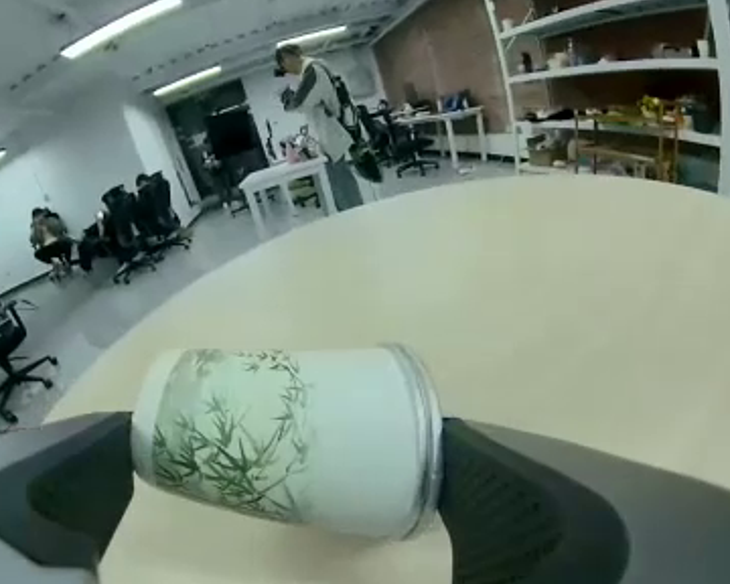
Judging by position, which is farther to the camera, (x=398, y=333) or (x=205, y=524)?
(x=398, y=333)

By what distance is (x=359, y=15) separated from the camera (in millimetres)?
4345

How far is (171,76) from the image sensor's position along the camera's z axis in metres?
3.84

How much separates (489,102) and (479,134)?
47.4 cm

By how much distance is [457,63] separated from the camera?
398.2cm

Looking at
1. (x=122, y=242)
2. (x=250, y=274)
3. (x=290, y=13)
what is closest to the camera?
(x=250, y=274)

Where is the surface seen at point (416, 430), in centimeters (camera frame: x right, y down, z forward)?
(1.5, 3.8, 8.3)

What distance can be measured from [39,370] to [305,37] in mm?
5963

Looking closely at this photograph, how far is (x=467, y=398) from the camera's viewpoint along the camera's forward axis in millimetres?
221

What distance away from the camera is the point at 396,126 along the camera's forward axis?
4.49 metres

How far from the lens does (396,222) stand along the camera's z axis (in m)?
0.55

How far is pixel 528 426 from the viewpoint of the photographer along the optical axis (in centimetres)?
19.0

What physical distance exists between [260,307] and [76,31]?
3.94m

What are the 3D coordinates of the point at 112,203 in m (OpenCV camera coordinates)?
(-2.875, -1.026, 2.684)

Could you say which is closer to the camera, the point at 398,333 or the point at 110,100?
the point at 398,333

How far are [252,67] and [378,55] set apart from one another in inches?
109.39

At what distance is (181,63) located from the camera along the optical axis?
3.81 metres

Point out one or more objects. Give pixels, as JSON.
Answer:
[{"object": "round beige table", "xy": [651, 295]}, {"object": "white paper cup", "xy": [293, 436]}]
